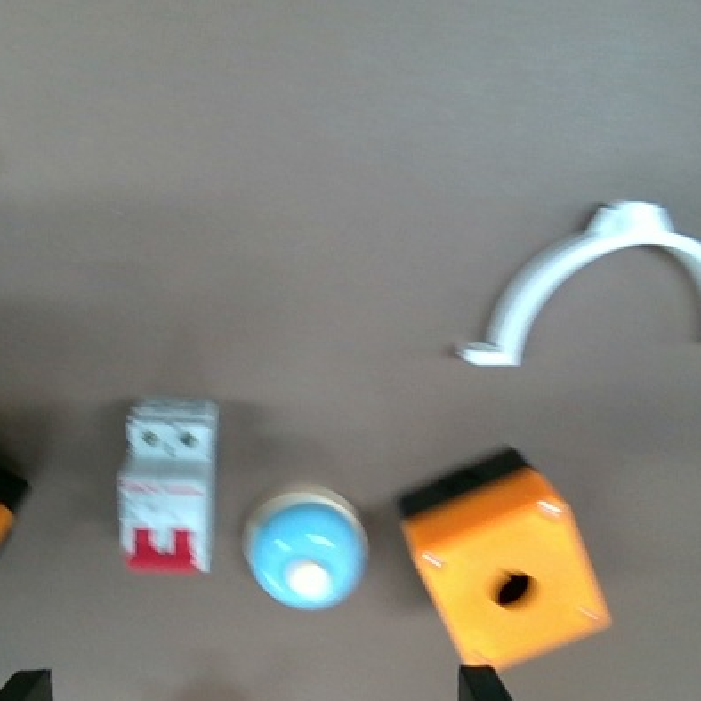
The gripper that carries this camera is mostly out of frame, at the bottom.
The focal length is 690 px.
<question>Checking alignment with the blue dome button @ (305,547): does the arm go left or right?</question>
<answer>right</answer>
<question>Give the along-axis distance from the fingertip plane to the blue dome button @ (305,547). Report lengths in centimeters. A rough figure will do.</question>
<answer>18</answer>
